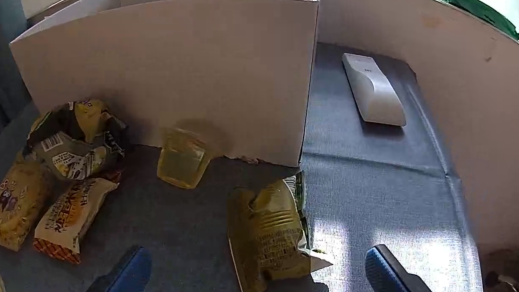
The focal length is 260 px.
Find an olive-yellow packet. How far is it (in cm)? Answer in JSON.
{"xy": [269, 236], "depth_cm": 11.9}
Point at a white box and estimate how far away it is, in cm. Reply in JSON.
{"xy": [176, 68], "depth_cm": 14.3}
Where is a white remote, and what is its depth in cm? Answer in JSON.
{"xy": [372, 89], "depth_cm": 22.4}
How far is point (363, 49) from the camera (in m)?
0.358
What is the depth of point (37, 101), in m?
0.197
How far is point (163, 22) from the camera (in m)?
0.121
